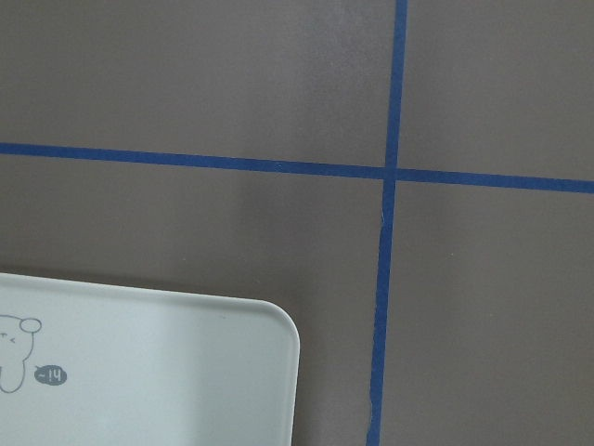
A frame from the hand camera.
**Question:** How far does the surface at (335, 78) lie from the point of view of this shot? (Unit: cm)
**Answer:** About 37.0 centimetres

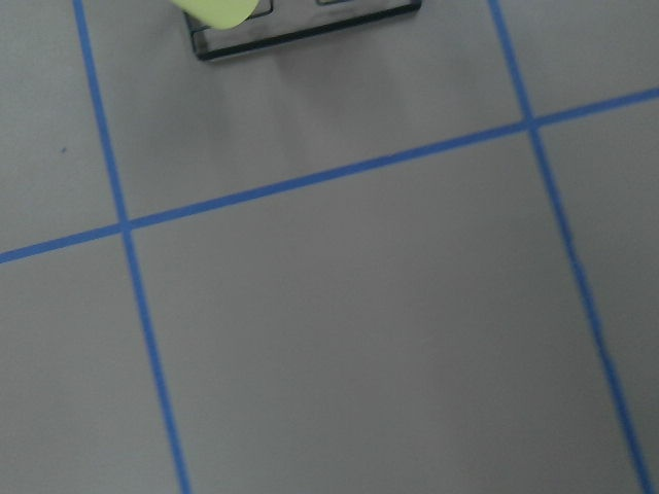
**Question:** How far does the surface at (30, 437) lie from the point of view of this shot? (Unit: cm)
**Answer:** About 45.3 centimetres

